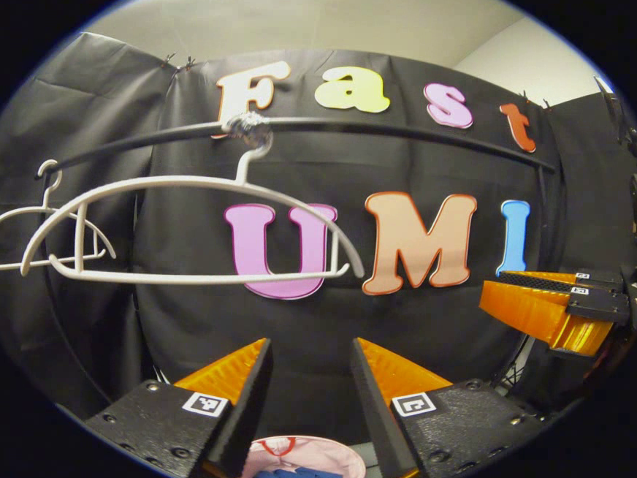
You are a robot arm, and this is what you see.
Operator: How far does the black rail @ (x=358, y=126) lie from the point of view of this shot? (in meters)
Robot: 0.213 meters.
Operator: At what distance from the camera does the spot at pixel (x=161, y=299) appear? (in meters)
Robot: 0.626 meters.
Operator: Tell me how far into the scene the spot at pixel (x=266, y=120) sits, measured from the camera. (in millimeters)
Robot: 201 millimeters.
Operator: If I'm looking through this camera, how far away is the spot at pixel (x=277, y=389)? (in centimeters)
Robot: 64.6 centimeters.
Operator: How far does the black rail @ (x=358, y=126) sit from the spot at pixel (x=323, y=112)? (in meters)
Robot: 0.467 meters.
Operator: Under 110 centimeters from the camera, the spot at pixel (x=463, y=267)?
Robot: Yep.
